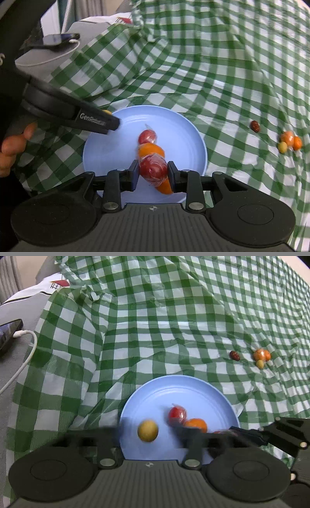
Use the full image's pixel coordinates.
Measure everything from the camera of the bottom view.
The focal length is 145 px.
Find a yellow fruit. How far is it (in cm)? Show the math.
Position in the image: (148, 430)
Edges: (148, 419), (148, 442)
Size in pixels = 442 - 419 = 23 px
Actual size ~ 3.3 cm
Depth = focal length * actual size / size in pixels = 145 * 3.3 / 23 = 20.8 cm
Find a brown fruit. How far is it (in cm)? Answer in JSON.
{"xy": [235, 355], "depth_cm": 32.9}
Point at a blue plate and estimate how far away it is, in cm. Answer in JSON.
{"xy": [174, 382], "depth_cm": 25.8}
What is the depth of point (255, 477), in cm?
3.9
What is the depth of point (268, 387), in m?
0.286
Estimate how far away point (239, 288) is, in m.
0.385
